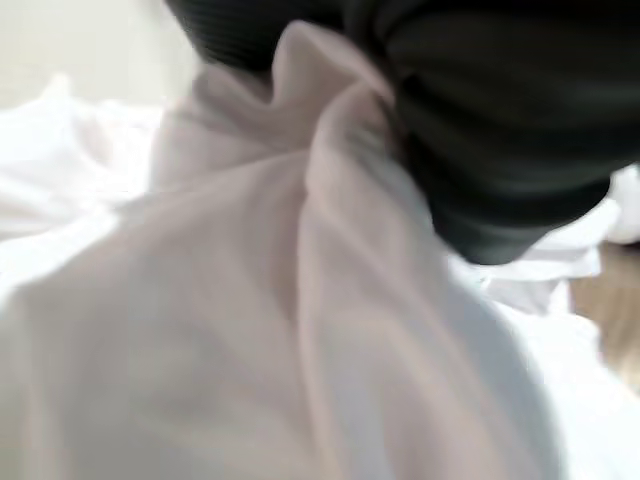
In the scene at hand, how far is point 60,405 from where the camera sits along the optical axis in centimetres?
7.9

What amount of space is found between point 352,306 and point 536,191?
0.055 metres

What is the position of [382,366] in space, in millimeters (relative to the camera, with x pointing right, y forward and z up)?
(15, 82, -29)

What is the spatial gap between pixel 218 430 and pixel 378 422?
41mm

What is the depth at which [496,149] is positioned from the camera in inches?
2.85

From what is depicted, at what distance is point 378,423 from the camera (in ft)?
0.257

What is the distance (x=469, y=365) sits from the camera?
78 millimetres

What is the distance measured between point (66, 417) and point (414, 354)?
89 millimetres

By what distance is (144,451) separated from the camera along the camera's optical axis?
7.8 centimetres

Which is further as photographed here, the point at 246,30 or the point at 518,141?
the point at 246,30

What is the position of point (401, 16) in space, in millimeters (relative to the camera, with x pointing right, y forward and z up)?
(17, 70, 54)

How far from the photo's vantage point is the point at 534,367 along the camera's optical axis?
8.7 centimetres

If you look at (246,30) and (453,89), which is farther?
(246,30)

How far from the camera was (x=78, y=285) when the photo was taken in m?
0.093

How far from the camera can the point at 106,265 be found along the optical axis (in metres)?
0.095

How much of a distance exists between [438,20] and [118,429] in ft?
0.390

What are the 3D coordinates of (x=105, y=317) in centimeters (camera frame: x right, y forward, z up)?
(-6.3, 9.0, -1.7)

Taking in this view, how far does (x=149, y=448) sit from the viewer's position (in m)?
0.078

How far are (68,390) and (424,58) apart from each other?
0.390 ft

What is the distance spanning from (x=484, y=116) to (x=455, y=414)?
7.0cm
